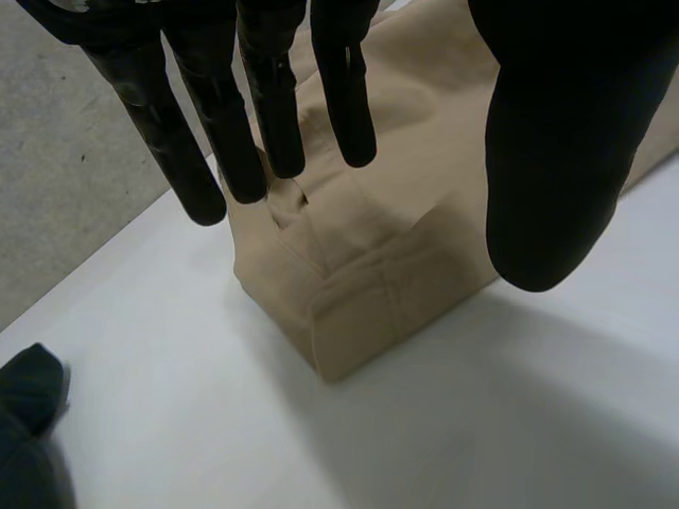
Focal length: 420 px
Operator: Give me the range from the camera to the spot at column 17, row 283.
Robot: 54.3 cm
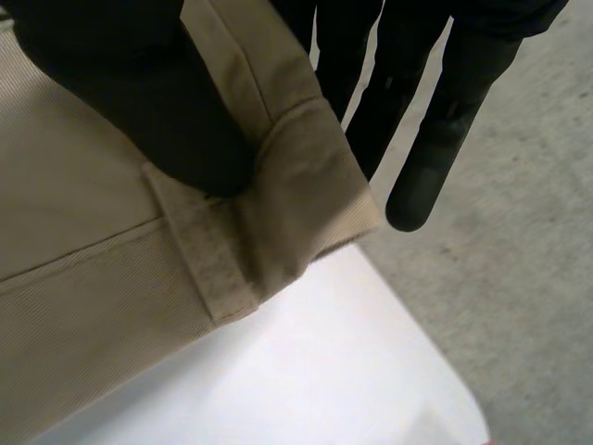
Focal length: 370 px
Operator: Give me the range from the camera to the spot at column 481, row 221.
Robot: 55.3 cm
